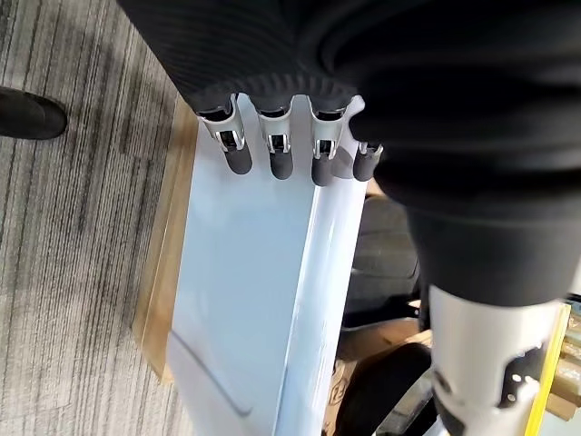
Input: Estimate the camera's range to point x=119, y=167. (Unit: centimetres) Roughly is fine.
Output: 53 centimetres
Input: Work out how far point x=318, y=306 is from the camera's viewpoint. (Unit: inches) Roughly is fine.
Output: 6 inches
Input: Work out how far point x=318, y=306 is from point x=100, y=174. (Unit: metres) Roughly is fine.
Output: 0.54 metres
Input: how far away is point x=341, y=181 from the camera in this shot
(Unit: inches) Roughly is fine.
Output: 6 inches
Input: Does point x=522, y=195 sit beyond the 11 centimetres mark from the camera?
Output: No
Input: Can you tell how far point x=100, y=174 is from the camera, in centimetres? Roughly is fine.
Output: 52 centimetres
